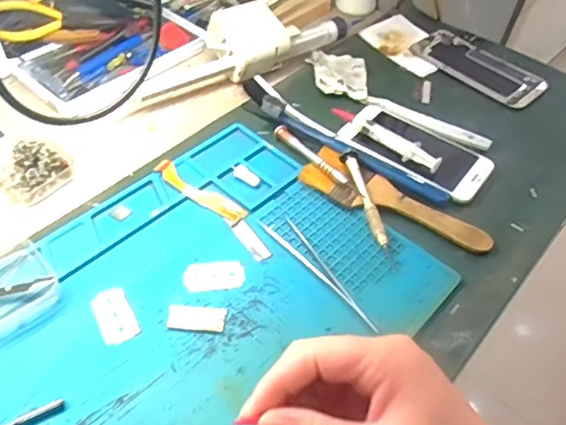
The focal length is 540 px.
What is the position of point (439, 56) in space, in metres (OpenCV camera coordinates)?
(0.178, -0.177, 0.608)

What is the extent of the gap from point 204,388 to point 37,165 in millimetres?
243

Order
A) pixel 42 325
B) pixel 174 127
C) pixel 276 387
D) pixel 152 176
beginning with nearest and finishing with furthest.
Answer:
pixel 276 387, pixel 42 325, pixel 152 176, pixel 174 127

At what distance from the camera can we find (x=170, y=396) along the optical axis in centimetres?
33.5

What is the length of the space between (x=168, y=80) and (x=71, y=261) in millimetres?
259

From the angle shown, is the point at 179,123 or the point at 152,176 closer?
the point at 152,176

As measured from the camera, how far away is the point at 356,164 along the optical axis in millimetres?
454

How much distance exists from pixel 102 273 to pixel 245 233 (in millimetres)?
111

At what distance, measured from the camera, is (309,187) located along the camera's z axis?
1.498 feet

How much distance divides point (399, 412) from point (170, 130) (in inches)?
14.09

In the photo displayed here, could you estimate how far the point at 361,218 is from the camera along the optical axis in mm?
435

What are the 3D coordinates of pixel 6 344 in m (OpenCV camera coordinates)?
(-0.179, 0.086, 0.347)

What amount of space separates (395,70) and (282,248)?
27.8 cm

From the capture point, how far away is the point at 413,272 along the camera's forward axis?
0.405m

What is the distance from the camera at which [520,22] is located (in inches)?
50.54

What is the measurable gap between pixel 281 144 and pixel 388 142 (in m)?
0.098

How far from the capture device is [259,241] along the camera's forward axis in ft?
1.368

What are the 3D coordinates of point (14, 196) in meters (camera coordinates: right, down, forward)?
(-0.221, -0.014, 0.440)

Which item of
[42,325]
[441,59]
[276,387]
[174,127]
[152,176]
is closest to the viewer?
[276,387]

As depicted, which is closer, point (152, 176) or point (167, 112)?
point (152, 176)

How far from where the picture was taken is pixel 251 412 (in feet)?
0.812

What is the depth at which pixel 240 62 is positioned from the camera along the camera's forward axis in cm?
53.0
